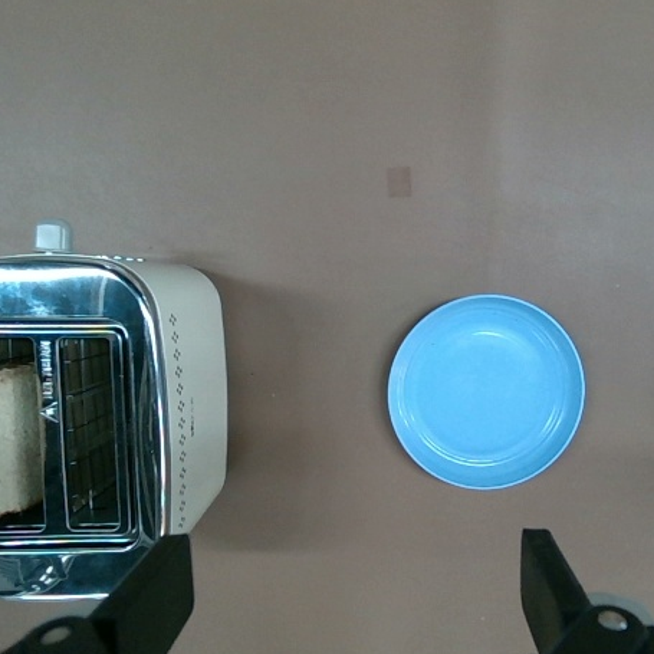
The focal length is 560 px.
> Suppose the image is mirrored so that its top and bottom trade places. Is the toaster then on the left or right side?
left
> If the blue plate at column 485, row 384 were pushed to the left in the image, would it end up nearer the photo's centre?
yes
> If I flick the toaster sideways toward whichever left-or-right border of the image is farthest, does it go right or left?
right
